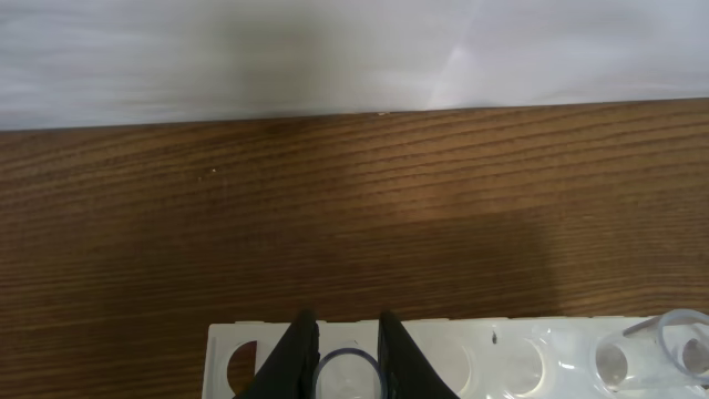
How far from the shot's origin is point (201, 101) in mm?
229

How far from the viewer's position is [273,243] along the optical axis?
0.22 meters

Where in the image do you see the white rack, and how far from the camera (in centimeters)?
[487,357], 11.8 centimeters

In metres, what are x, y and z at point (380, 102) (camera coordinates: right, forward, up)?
(0.022, 0.245, 0.067)

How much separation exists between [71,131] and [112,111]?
0.04 m

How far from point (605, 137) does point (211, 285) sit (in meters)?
0.29

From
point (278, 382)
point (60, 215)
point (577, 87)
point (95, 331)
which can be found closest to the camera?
point (278, 382)

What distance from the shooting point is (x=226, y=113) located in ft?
0.79

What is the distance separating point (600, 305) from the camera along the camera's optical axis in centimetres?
21.6

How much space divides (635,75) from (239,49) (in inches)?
10.26

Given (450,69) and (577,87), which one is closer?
(450,69)

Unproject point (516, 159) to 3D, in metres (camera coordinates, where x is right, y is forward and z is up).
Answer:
(0.117, 0.248, 0.029)

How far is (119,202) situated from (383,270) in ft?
0.56

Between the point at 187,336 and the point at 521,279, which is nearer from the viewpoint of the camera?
the point at 187,336

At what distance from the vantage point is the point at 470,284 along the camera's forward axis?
217mm

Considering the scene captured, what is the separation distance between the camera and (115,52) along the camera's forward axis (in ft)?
0.61

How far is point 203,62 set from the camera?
0.650 ft

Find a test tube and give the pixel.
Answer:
[349, 355]

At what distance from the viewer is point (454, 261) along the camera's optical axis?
221mm
